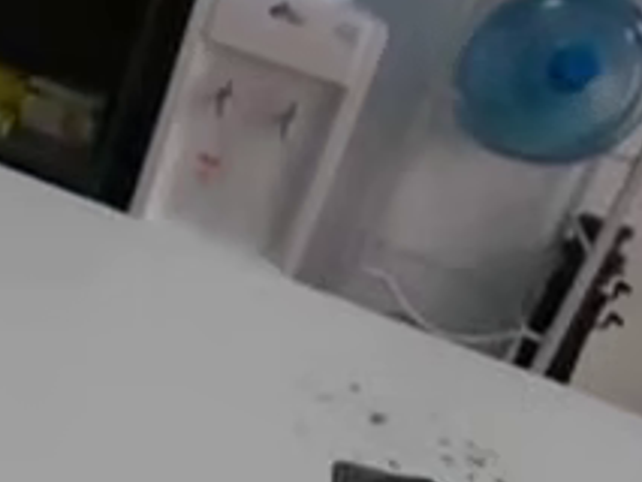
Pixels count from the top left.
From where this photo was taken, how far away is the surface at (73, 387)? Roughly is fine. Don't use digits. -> Forty-six centimetres
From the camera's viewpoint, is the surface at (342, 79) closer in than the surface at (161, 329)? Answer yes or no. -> No
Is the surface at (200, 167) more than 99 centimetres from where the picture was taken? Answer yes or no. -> Yes
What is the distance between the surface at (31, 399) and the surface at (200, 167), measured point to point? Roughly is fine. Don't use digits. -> One hundred twenty-four centimetres
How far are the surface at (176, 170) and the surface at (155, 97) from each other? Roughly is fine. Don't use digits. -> Thirty centimetres
